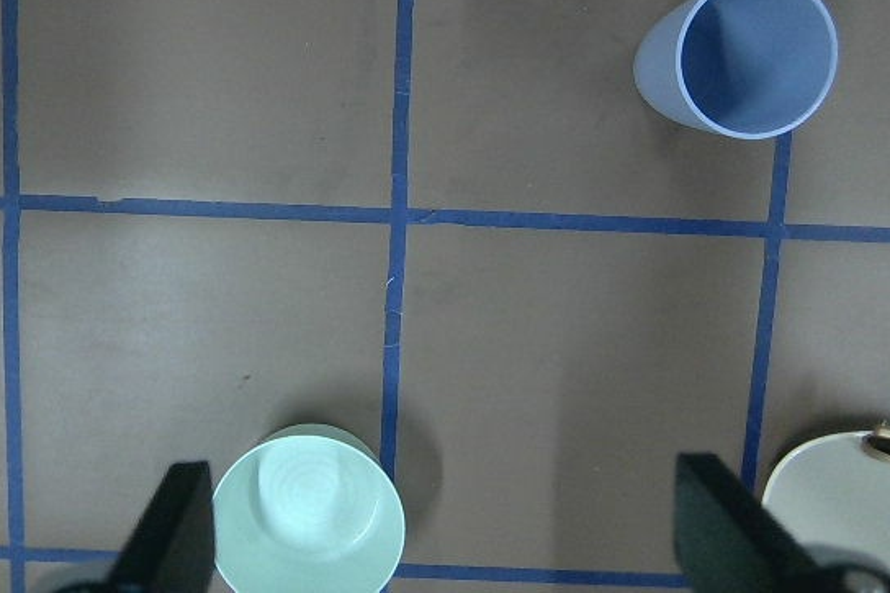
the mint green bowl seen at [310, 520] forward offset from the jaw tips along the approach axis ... 0.323 metres
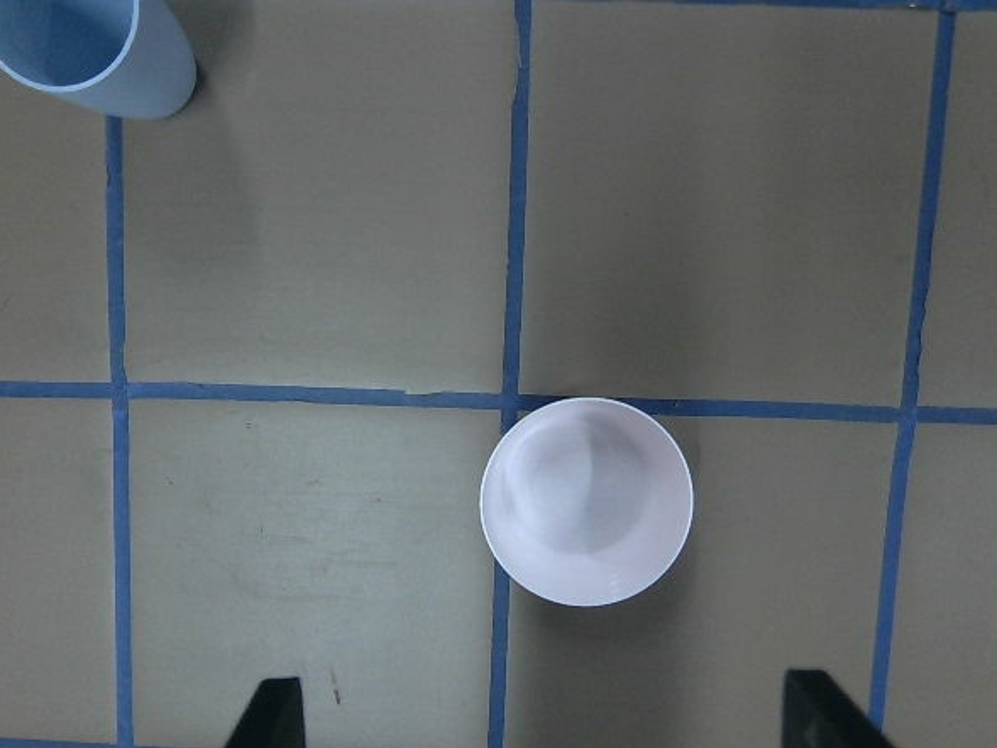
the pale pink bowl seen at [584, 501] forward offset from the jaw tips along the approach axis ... 0.318 metres
